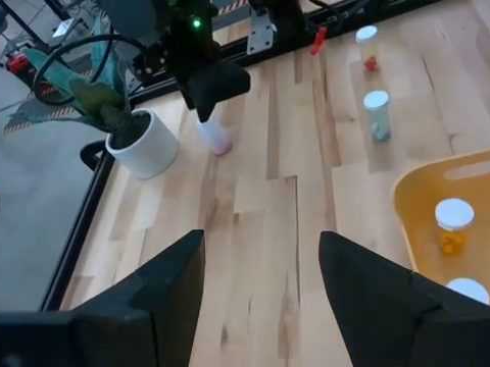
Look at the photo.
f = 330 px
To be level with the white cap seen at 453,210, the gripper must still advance 0.145 m.
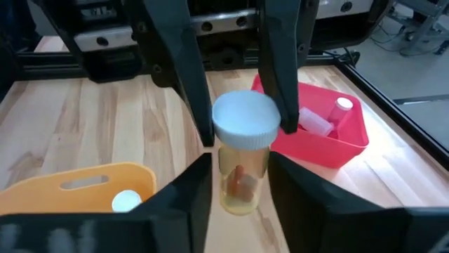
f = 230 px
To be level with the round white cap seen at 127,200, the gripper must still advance 0.092 m.
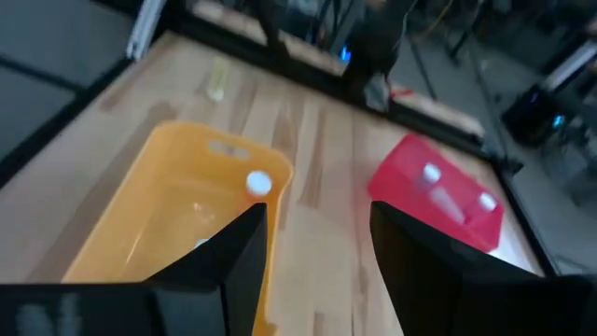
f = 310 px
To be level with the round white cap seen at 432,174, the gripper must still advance 0.323 m.
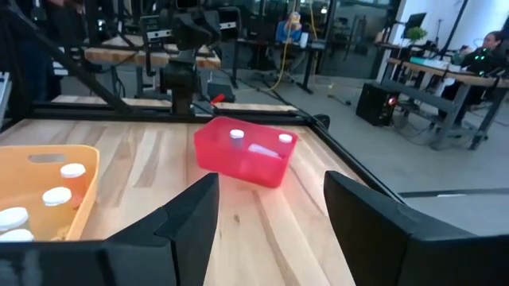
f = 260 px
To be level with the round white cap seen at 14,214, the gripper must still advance 0.123 m.
